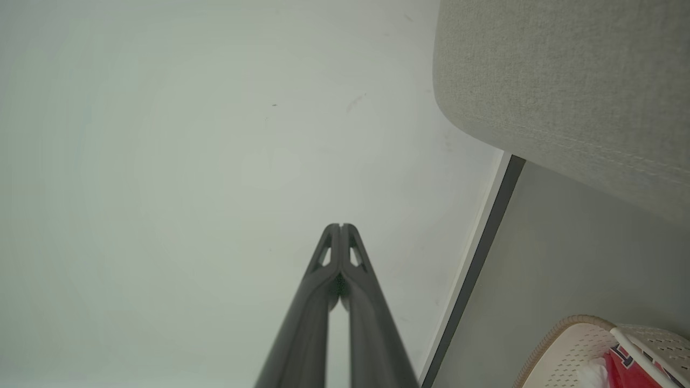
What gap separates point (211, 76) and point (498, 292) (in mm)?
842

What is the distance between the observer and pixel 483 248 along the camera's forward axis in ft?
2.302

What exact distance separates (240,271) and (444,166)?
571 mm

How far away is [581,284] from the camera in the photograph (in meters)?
0.465

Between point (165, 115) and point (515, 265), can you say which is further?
point (515, 265)

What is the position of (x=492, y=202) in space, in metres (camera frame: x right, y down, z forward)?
(0.370, 0.025, 0.644)

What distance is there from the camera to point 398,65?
49.5cm

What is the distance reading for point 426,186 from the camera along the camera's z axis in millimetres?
613

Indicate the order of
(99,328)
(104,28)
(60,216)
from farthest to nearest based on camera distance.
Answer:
(99,328), (60,216), (104,28)

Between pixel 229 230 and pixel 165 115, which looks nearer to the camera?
pixel 165 115

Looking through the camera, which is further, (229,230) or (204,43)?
(229,230)

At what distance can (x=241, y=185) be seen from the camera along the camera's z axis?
58.7 centimetres

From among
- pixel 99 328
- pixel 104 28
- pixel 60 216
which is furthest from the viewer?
pixel 99 328

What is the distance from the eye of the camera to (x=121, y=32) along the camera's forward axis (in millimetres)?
439

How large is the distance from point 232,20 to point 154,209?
432 mm

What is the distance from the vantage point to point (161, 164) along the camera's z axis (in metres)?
0.548

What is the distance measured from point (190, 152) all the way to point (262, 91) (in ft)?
0.652

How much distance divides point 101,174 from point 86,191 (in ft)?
0.189

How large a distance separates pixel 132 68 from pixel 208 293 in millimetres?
559

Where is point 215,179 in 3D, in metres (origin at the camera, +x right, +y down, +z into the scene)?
(-0.274, -0.029, 0.575)

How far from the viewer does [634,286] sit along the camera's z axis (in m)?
0.376

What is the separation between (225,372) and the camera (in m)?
0.868

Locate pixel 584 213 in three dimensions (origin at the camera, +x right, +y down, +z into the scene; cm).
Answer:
(44.5, 3.7, 46.9)
